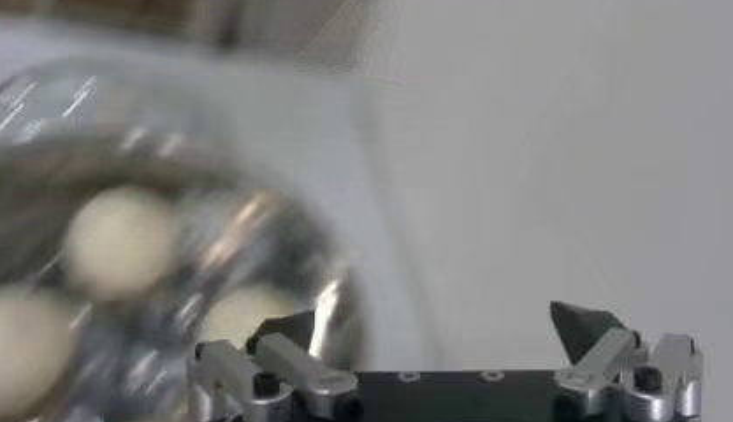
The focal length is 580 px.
- depth from camera for point column 408, row 278
- 72.1 cm
- Of point column 436, row 113 and point column 612, row 222, is the latter farther from the camera?
- No
- Point column 408, row 278 is how far from point column 612, row 222?
- 32.3 cm
- Which has the larger distance to the camera, point column 11, row 306 or point column 617, row 136?
- Point column 617, row 136
- I want to know how far point column 94, row 298 is from point column 79, row 236.
- 4.4 cm
- What's the camera's distance to point column 94, row 298?
- 42.3 cm
- Now find how far point column 617, row 136 is from point column 11, row 306.
- 43.6 cm
